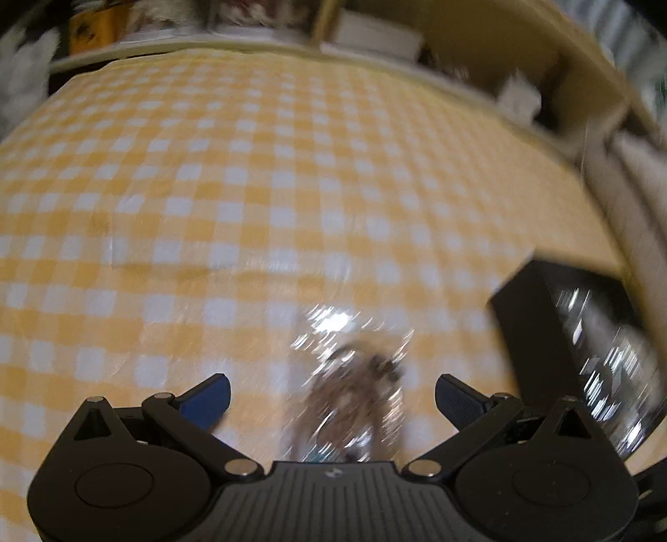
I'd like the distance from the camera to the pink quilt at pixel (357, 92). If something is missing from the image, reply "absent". absent
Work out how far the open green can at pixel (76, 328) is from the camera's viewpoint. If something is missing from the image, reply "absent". absent
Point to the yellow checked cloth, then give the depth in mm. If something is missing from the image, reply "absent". (249, 208), 203mm
